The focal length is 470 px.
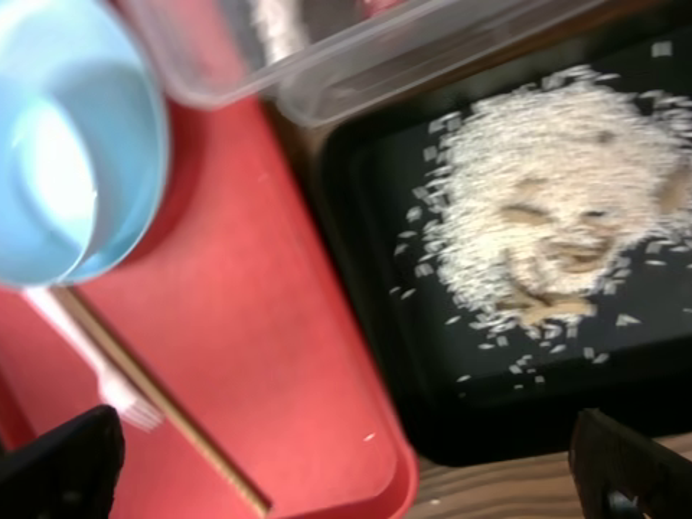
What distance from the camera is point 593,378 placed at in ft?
0.836

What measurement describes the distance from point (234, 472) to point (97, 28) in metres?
0.291

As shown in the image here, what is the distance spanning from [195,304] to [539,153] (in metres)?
0.223

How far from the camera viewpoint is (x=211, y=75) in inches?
6.94

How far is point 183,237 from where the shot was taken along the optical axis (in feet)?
0.964

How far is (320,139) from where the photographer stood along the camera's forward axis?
26.1cm

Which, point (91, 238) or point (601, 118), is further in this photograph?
point (91, 238)

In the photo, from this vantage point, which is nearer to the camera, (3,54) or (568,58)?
(568,58)

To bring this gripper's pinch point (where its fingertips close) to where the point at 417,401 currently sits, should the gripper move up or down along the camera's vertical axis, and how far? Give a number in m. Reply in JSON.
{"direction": "down", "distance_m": 0.047}

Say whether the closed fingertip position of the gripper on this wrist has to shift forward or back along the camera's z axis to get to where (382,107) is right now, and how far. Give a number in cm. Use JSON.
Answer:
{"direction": "forward", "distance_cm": 12.8}

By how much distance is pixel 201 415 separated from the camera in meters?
0.322

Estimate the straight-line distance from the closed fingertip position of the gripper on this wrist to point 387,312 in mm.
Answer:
172

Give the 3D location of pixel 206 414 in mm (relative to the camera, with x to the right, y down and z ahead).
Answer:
(-96, 107, 321)

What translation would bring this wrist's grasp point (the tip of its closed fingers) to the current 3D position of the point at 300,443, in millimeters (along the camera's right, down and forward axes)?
(-30, 87, 213)

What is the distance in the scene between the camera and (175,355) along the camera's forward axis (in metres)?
0.316

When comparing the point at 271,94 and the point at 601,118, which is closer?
the point at 601,118

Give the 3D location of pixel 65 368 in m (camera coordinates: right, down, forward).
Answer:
(-0.207, 0.080, 0.342)

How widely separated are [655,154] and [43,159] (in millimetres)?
353

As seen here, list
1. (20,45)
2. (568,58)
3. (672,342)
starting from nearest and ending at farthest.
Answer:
1. (568,58)
2. (672,342)
3. (20,45)

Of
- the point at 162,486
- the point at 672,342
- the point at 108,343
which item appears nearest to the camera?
the point at 672,342

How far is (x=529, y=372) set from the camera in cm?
26.2

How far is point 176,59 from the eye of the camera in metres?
0.168

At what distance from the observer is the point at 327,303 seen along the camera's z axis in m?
0.281

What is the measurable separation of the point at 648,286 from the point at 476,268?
0.281 ft

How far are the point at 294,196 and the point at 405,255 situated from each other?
7.0 cm

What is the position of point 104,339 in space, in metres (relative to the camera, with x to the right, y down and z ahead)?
(-0.167, 0.055, 0.322)

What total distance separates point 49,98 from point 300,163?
13.7 cm
